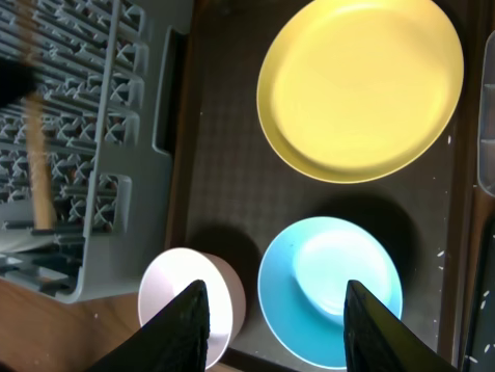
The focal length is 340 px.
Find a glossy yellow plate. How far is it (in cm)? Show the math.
Location: (361, 77)
Opposite edges: (257, 91), (460, 91)
Apparent span = 460 − 257 = 203 px
True span ≈ 18.3 cm
Distance from the camera = focal length × true span / apparent span = 340 × 18.3 / 203 = 30.7 cm
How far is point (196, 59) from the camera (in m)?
0.407
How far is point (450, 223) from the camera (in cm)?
27.5
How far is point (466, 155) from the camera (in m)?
0.273
